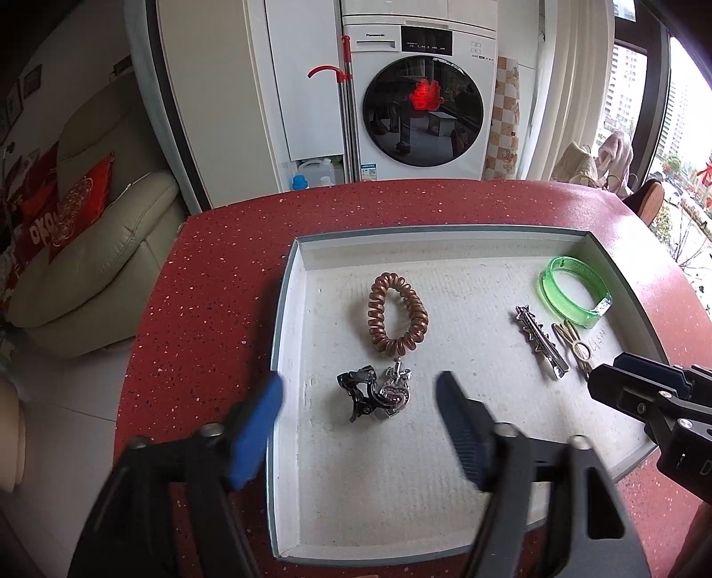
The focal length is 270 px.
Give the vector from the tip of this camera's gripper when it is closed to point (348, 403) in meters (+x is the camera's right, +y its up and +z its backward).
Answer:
(-0.006, -0.025, -0.027)

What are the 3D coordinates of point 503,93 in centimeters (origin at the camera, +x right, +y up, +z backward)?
(62.3, 91.3, -79.9)

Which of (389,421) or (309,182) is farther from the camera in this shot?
(309,182)

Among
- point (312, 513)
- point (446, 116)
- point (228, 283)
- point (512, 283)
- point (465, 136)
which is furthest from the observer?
point (465, 136)

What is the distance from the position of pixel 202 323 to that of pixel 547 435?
10.69 inches

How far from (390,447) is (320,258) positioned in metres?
0.150

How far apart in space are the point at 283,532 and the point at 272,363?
9.1cm

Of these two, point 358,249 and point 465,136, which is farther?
point 465,136

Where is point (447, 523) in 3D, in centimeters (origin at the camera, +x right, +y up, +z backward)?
(4.8, -11.8, -10.7)

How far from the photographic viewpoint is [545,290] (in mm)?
193

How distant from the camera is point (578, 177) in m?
0.543

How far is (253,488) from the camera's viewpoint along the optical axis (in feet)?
0.419

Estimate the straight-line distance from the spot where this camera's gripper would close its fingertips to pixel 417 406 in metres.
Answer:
0.048

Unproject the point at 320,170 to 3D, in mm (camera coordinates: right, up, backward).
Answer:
(-162, 565, -1057)

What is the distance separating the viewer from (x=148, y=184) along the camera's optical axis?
608 mm

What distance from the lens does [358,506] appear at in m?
0.119

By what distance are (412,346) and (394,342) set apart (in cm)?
1.2

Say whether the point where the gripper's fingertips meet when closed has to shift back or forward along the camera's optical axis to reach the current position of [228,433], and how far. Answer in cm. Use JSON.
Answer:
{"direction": "back", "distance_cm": 5.9}

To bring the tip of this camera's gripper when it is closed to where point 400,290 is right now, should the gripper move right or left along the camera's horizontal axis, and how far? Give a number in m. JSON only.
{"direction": "right", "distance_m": 0.030}

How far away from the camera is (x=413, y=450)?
5.37 inches

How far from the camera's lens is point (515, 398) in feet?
0.482

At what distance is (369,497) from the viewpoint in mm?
122

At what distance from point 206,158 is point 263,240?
0.671m

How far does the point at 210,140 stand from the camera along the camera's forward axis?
0.625 metres

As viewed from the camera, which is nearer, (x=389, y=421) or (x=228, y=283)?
(x=389, y=421)

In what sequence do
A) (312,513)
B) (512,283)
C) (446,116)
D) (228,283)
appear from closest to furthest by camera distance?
(312,513) → (512,283) → (228,283) → (446,116)
